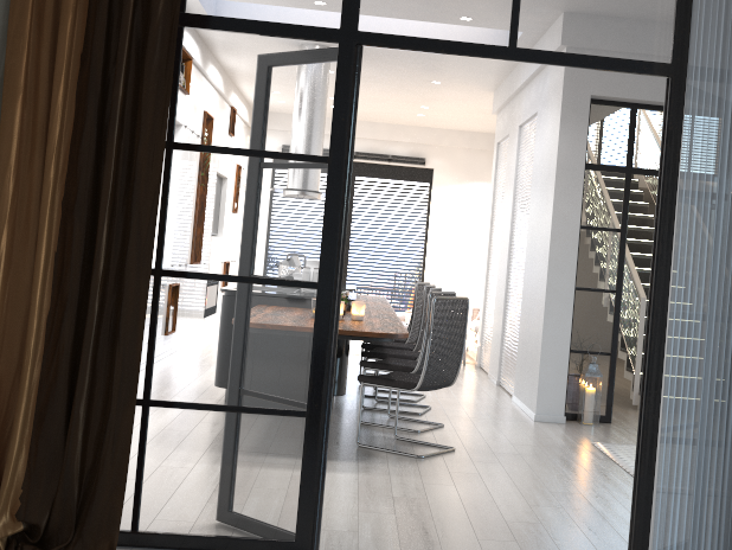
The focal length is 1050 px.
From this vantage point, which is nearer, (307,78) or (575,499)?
(307,78)

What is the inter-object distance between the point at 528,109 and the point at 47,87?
6880 mm

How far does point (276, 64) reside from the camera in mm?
4291

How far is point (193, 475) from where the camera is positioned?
4.32 metres

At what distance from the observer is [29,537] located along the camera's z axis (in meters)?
4.00

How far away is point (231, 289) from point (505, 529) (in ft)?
5.88

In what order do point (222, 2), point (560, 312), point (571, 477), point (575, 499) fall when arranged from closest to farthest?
point (222, 2) < point (575, 499) < point (571, 477) < point (560, 312)

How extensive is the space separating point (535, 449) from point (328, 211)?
3508 mm

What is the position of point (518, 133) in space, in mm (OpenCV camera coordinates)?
(1583, -1473, 10802)

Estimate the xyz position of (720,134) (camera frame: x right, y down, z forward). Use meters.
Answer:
(1.40, -0.55, 4.04)

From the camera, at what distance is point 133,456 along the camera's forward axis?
4320mm

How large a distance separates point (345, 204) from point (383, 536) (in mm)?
1521

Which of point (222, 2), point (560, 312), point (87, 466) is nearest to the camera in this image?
point (87, 466)

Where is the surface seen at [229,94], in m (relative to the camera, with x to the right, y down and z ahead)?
(-0.55, -0.73, 4.29)

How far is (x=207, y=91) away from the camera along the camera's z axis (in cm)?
429

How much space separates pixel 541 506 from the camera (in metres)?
5.50

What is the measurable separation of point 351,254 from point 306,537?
12982mm

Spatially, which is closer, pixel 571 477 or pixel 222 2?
pixel 222 2

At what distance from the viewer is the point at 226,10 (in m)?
4.28

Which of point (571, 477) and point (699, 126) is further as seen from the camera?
point (571, 477)

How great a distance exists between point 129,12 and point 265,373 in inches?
59.0

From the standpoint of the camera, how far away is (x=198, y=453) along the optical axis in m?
4.32

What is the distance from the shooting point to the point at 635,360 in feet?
32.2
